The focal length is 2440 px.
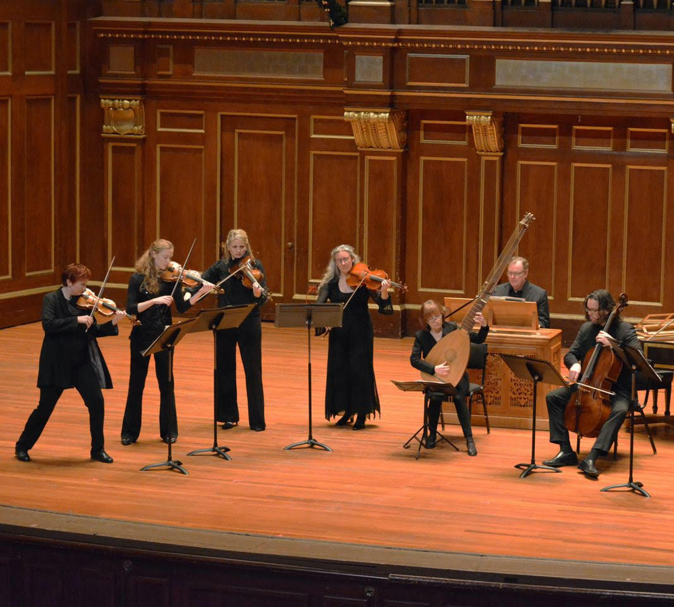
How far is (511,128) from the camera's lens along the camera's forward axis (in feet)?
75.3

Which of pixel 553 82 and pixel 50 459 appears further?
pixel 553 82

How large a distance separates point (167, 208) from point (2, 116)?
2346mm

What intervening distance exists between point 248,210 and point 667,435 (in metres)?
8.59

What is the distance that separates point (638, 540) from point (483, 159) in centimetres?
1076

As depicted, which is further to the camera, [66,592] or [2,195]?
[2,195]

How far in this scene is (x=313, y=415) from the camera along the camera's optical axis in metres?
18.3

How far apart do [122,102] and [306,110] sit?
204 cm

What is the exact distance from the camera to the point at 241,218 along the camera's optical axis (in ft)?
81.6

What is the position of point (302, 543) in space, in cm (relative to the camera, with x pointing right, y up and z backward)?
(-11, -78, -793)

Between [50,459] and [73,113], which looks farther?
[73,113]

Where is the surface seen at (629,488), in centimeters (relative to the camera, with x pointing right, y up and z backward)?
(171, -108, -1433)

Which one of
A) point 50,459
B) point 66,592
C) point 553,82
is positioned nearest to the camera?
point 66,592

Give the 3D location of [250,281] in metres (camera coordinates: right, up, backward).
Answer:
(-0.59, 0.15, -16.75)

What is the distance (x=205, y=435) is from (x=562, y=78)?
21.2 feet

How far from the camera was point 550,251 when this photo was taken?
23.0 m

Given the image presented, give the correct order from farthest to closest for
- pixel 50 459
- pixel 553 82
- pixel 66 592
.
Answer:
pixel 553 82 → pixel 50 459 → pixel 66 592

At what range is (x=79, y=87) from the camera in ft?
82.9

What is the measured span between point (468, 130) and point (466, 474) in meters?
8.54

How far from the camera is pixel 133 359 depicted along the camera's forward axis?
630 inches

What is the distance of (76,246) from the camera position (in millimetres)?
25719

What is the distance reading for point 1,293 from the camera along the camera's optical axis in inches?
948

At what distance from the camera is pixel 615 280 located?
22562 millimetres
